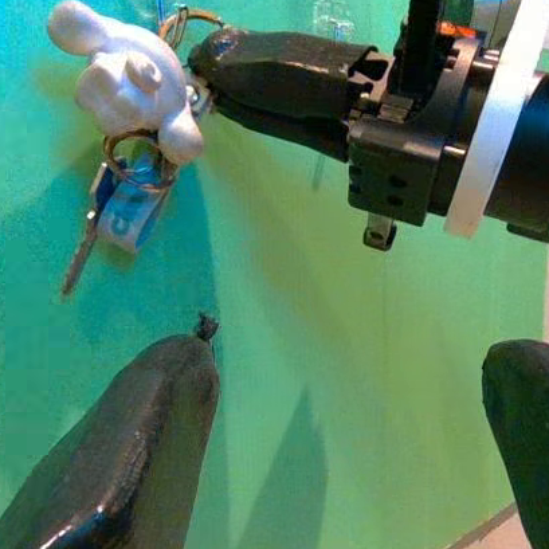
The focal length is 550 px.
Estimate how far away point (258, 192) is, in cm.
23.9
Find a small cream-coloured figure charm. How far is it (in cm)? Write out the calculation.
Location: (132, 86)
Opposite edges: (105, 134), (148, 30)
Size in pixels = √((148 - 105)² + (134 - 30)²) = 113 px
Actual size ≈ 3.1 cm
Distance = focal length · actual size / size in pixels = 550 · 3.1 / 113 = 15.1 cm
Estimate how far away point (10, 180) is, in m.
0.171
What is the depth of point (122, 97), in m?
0.144
